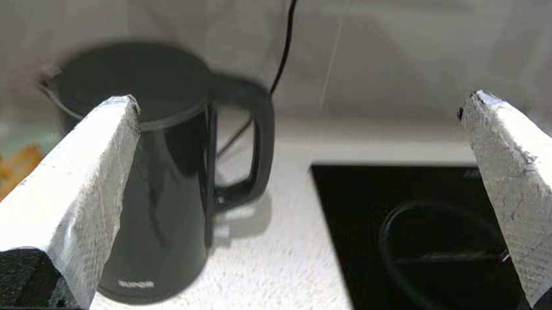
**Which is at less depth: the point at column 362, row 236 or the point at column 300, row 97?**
the point at column 362, row 236

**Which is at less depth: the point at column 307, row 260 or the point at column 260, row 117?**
the point at column 260, row 117

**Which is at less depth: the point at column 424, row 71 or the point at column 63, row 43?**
the point at column 63, row 43

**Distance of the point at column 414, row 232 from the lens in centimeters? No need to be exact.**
approximately 59 cm

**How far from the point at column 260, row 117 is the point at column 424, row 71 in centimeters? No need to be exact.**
approximately 38 cm

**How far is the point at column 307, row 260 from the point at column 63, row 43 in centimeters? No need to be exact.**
approximately 42 cm

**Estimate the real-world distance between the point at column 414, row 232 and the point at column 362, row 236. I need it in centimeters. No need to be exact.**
approximately 8 cm

